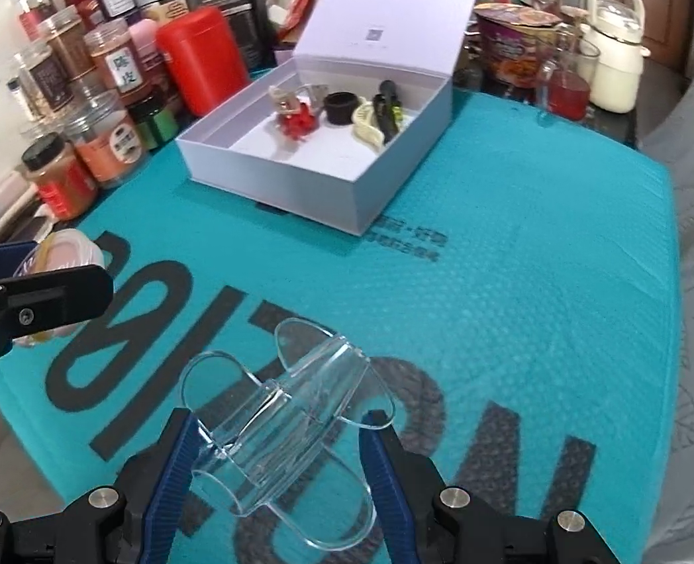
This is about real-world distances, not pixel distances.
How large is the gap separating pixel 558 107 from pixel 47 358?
0.63 metres

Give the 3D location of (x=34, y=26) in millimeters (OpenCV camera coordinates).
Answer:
(-422, -389, 370)

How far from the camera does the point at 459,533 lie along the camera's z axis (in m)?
0.07

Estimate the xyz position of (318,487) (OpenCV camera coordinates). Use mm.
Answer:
(-14, 123, 223)

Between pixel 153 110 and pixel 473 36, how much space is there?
52.6 centimetres

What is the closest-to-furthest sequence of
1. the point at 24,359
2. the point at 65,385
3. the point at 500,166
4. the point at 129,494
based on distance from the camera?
the point at 129,494
the point at 65,385
the point at 24,359
the point at 500,166

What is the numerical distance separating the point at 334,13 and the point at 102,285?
1.717 feet

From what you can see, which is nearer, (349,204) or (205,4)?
(349,204)

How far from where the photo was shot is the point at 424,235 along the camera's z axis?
1.130 feet

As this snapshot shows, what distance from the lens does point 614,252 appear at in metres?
0.31

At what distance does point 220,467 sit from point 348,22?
0.54m

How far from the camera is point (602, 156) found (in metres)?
0.38

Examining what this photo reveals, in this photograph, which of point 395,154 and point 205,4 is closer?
point 395,154

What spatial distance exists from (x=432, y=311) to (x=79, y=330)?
0.31m

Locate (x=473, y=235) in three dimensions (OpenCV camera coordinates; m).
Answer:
(0.110, -0.041, 0.339)

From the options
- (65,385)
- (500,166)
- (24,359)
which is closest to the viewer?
(65,385)

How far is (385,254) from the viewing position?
336 millimetres

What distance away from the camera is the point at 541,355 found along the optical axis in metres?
0.27

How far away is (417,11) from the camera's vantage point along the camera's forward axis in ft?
1.42

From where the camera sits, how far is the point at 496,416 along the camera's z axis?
0.796ft

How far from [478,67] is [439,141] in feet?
0.89

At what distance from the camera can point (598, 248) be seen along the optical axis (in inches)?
12.41

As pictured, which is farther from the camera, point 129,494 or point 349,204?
point 349,204
